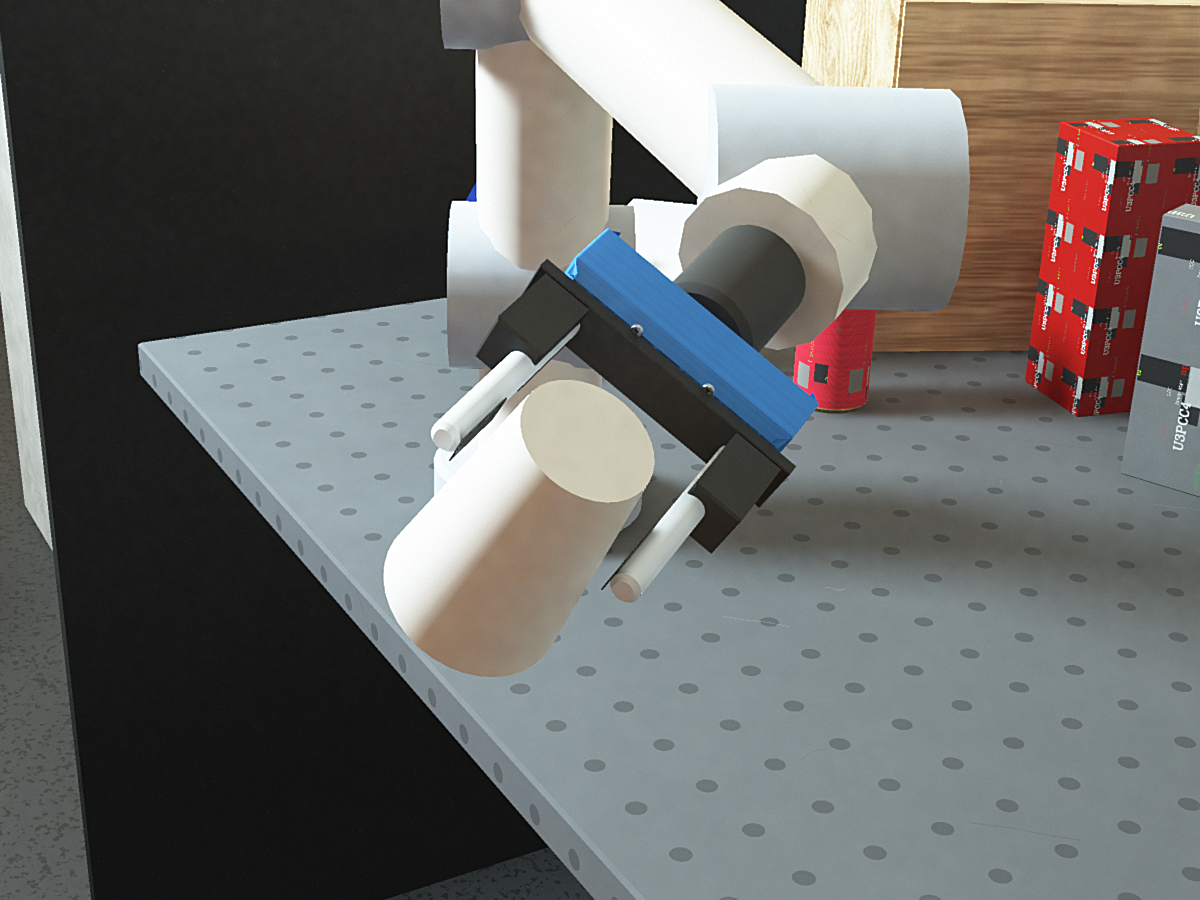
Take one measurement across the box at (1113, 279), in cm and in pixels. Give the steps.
Actual size ~ 20.5 cm
Edge pixels: (1095, 414), (1136, 118)
Apparent size = sqrt((1136 - 1095)**2 + (414 - 118)**2) = 299 px
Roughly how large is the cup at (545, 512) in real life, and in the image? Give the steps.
Actual size ~ 11.0 cm
Edge pixels: (421, 649), (635, 415)
Apparent size = sqrt((635 - 421)**2 + (649 - 415)**2) = 317 px
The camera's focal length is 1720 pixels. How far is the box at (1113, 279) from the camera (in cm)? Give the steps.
Depth = focal length * actual size / apparent size = 1720 * 20.5 / 299 = 117.9 cm
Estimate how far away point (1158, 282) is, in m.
1.070
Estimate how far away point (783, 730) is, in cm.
83.3
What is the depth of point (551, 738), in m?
0.821
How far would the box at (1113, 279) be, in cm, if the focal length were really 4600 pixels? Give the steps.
Depth = focal length * actual size / apparent size = 4600 * 20.5 / 299 = 315.4 cm
